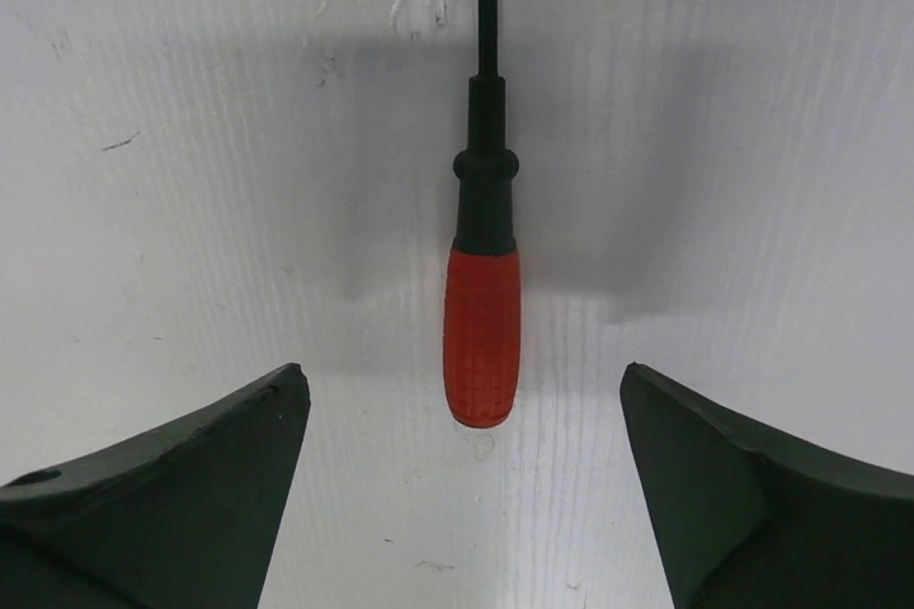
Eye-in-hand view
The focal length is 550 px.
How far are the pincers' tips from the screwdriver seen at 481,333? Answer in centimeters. The straight-line distance between the gripper tips and the screwdriver seen at 481,333 is 1.2 centimeters.
